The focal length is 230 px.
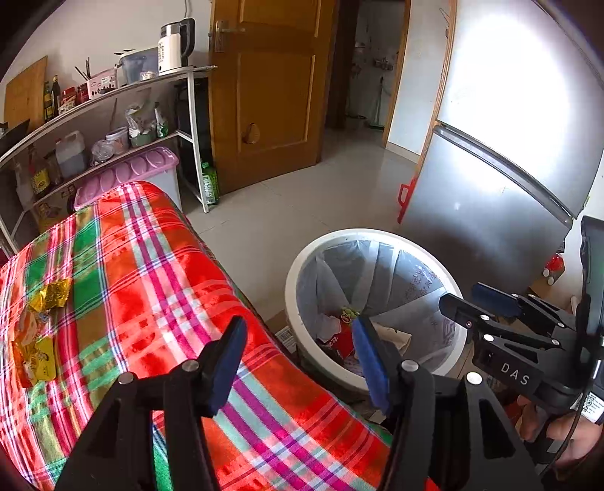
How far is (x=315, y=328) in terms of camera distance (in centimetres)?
36.5

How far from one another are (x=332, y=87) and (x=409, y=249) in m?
2.657

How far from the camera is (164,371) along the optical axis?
0.449 feet

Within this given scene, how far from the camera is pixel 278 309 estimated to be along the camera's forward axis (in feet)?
2.595

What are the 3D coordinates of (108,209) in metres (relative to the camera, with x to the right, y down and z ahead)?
(-0.293, -0.077, 0.264)

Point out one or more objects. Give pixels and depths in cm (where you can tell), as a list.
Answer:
- plaid tablecloth [151,272]: 19.8 cm
- wooden door [272,87]: 98.3 cm
- kettle [174,45]
- shelf rack [139,149]: 88.7 cm

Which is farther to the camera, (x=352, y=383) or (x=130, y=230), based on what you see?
(x=130, y=230)

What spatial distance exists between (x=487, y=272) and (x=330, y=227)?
0.755 metres

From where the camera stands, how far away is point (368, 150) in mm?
2061

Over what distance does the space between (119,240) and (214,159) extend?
0.992 metres

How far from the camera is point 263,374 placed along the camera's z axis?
0.148 meters

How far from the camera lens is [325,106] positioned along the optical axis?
1289mm

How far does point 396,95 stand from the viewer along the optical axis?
174.5 cm

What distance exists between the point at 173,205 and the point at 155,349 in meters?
0.239

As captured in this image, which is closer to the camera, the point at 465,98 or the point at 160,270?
the point at 160,270

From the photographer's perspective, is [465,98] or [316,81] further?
[316,81]

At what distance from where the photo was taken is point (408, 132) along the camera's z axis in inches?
74.87

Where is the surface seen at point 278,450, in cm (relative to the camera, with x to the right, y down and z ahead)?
(-1.3, 12.1, 11.0)
